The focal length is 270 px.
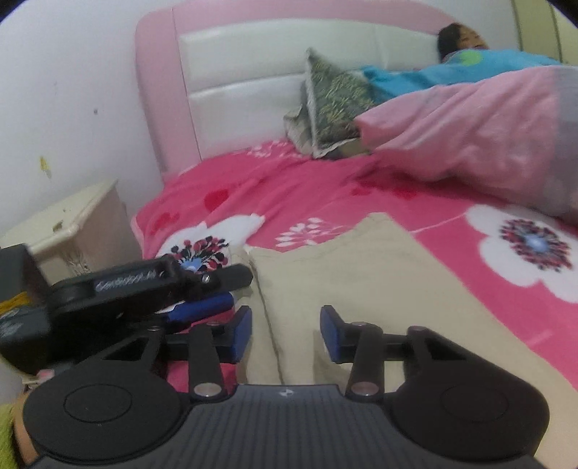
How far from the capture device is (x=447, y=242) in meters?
0.30

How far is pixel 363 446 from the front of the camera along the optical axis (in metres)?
0.04

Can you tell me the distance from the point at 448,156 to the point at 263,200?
0.31 meters

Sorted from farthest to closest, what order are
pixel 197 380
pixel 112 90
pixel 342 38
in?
pixel 342 38 > pixel 112 90 > pixel 197 380

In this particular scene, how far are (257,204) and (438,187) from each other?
1.080 feet

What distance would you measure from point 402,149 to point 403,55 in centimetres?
68.5

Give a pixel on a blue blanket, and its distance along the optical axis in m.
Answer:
(451, 72), 0.372 m

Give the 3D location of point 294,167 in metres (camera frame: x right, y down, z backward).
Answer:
(0.018, -0.168, -0.552)

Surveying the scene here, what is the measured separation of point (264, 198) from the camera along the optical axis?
446 mm

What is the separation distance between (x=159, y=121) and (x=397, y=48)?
2.734ft

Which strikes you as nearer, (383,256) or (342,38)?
(383,256)

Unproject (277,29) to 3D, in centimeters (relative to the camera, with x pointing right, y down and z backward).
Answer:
(-2.3, -62.6, -58.8)

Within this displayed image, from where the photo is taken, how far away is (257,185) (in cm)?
49.5

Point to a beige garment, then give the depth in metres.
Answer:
(361, 281), 0.203 metres

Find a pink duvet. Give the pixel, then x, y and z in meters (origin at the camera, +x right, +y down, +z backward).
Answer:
(469, 137), at (0.275, -0.166, -0.311)

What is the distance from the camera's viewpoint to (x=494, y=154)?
0.30m

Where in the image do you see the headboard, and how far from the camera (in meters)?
[252,72], 0.627 meters

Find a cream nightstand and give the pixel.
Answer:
[72, 224]

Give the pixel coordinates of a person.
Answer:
[462, 36]

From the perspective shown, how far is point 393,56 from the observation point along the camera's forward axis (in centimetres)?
71.9

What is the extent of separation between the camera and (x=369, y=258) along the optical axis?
0.22 m

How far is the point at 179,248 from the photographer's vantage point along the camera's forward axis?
351mm

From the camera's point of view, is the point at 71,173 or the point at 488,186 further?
the point at 71,173
